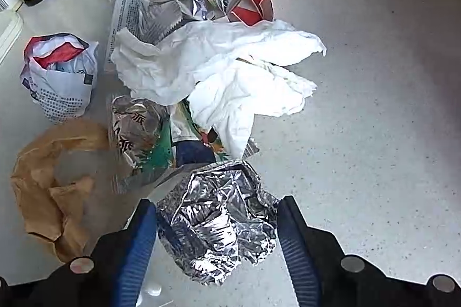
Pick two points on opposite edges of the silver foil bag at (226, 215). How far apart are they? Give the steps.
Real span ≈ 4.3 cm
Edges: (171, 256), (263, 189)
Apparent span = √((263 − 171)² + (256 − 189)²) = 114 px
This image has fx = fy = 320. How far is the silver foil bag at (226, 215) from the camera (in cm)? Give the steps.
Distance from the camera = focal length × real span ÷ apparent span = 320 × 4.3 ÷ 114 = 12.1 cm
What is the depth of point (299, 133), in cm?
18.2
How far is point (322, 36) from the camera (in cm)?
21.3
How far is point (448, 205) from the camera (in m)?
0.135
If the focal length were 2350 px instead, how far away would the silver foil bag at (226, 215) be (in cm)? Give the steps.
Distance from the camera = focal length × real span ÷ apparent span = 2350 × 4.3 ÷ 114 = 88.6 cm
